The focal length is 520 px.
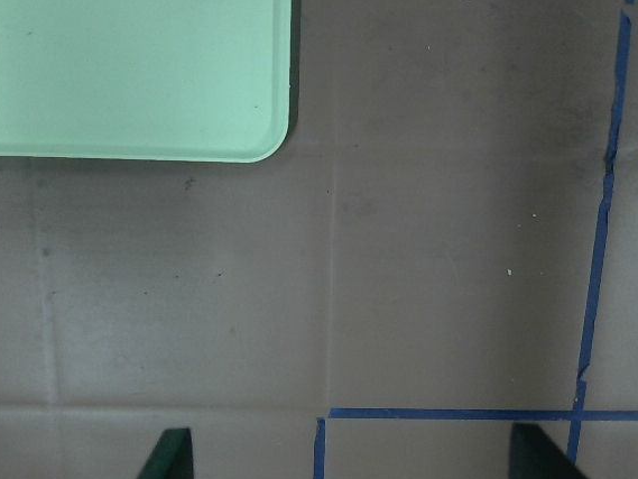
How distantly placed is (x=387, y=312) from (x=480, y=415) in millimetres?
133

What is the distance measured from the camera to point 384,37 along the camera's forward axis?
0.419 metres

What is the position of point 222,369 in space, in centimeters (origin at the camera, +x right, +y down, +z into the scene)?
(-8.6, 11.6, 46.0)

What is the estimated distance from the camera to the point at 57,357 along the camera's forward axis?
452 mm

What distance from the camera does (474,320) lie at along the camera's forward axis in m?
0.461

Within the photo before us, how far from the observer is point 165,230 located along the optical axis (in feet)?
1.435

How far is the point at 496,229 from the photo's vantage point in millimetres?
448

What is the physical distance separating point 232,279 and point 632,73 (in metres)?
0.371

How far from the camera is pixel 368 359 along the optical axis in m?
0.464

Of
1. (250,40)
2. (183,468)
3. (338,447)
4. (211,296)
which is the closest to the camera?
(183,468)

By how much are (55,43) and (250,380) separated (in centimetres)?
32.1

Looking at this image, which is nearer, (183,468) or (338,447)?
(183,468)

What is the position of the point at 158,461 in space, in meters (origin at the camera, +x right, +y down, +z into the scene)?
(-0.039, 0.054, 0.124)

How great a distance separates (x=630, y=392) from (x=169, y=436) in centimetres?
48.1

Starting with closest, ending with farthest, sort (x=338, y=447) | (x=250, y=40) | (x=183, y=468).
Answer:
(x=183, y=468), (x=250, y=40), (x=338, y=447)

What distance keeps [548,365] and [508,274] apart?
95 millimetres

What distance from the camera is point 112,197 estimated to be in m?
0.431

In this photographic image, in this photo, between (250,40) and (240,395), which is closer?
(250,40)

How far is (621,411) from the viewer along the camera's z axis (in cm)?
48.2

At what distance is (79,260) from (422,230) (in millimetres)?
293

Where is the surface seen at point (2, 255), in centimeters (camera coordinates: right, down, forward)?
(-26.8, 1.3, 43.5)

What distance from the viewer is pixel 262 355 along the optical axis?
45.9 cm

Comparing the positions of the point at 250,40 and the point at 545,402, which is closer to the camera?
the point at 250,40
